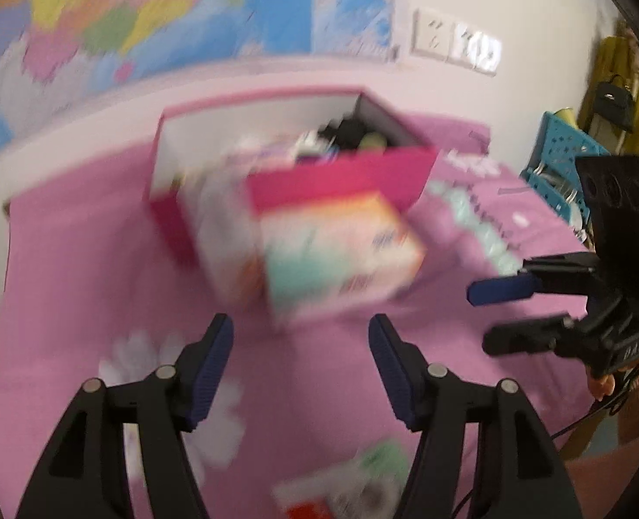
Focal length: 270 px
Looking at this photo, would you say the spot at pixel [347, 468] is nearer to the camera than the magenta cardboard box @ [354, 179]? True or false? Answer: true
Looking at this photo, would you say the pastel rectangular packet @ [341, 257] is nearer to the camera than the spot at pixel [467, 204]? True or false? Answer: true
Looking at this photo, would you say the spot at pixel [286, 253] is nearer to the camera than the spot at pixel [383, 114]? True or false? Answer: true
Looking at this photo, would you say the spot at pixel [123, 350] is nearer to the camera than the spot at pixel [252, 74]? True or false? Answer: true
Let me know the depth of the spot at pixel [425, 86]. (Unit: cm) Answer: 39.1 centimetres
